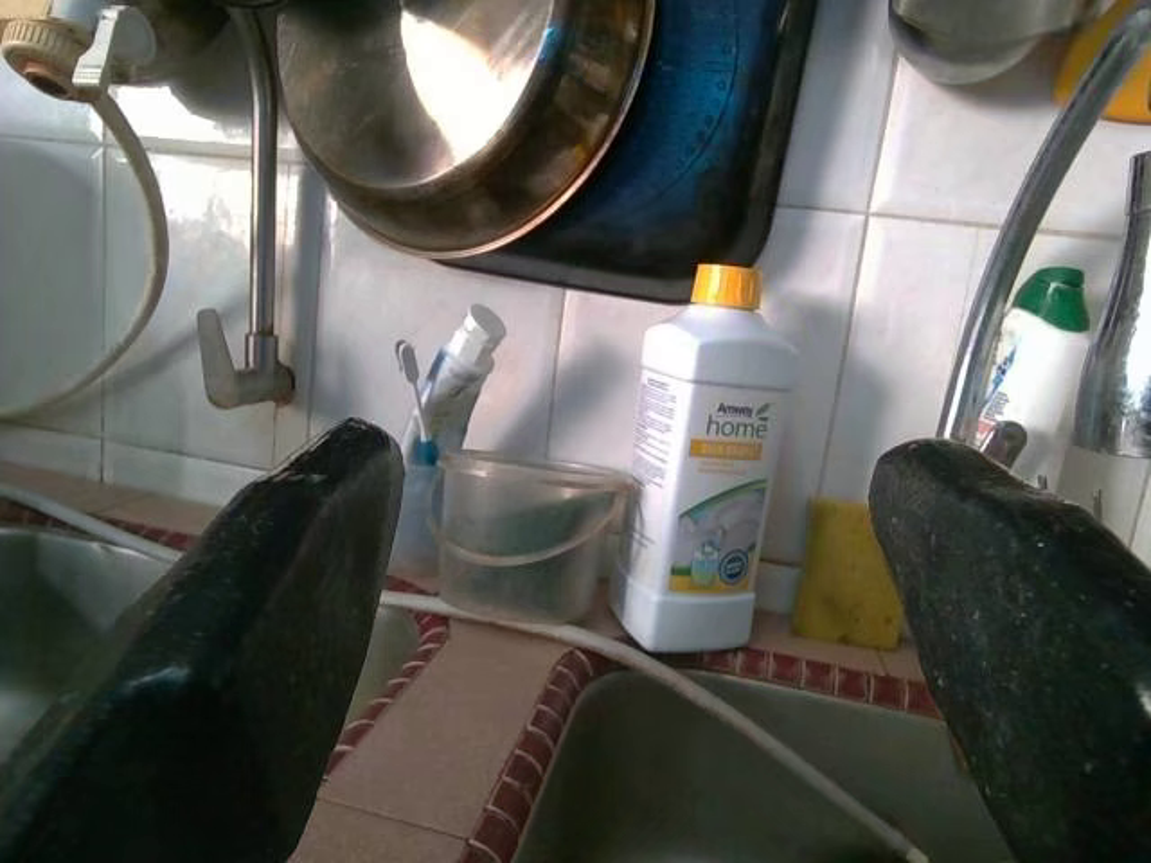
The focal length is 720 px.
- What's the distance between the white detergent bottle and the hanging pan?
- 25.1 centimeters
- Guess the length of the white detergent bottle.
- 22.5 centimeters
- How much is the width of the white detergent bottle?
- 8.3 centimeters
